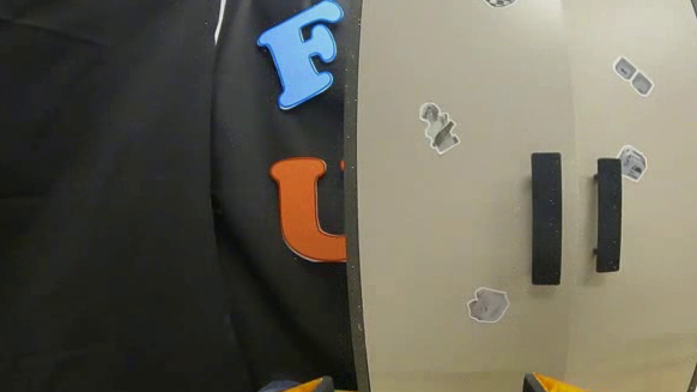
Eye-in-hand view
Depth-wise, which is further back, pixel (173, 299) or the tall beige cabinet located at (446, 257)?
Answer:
pixel (173, 299)
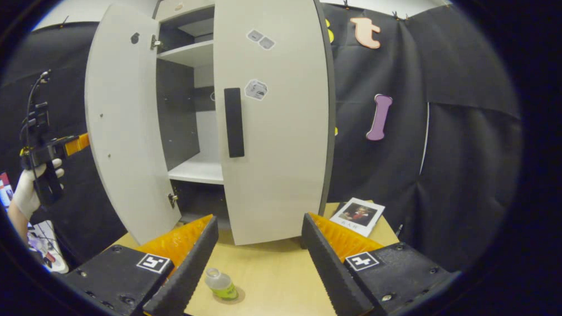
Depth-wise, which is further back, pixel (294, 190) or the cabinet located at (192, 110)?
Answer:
the cabinet located at (192, 110)
